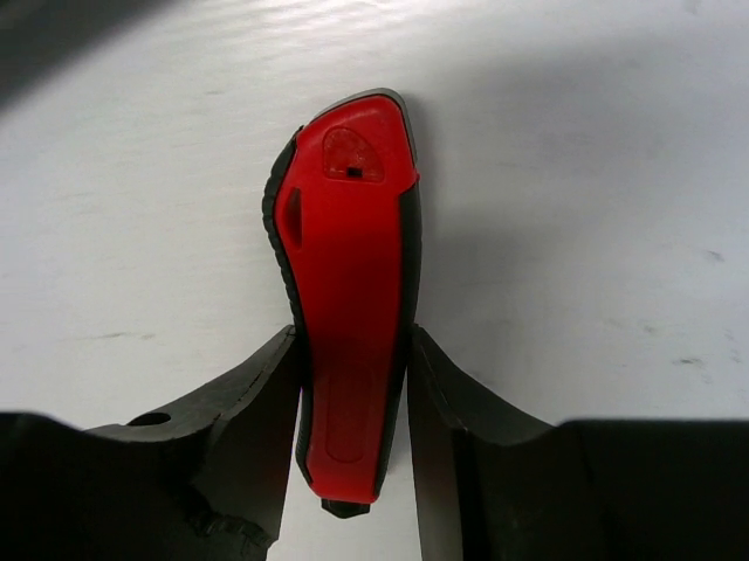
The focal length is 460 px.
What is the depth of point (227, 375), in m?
0.100
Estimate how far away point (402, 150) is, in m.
0.105
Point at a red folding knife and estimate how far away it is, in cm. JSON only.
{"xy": [342, 215], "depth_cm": 11.0}
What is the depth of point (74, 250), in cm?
15.1
